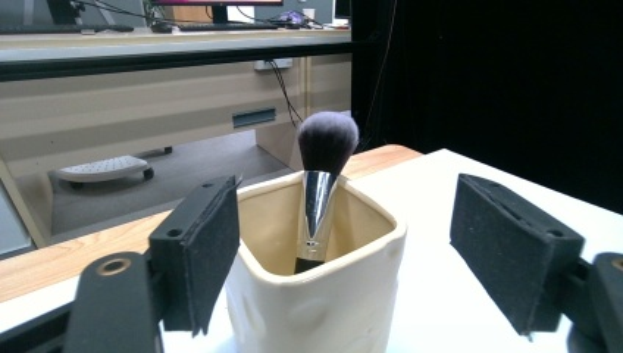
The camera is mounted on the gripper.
**Question:** What's the depth of the point at x=378, y=291 in this frame, in centimetres?
**Answer:** 15.4 cm

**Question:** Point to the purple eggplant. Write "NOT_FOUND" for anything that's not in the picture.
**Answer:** NOT_FOUND

**Question:** Identify the one closer to the camera: the point at x=575, y=96 or the point at x=359, y=219.
**Answer:** the point at x=359, y=219

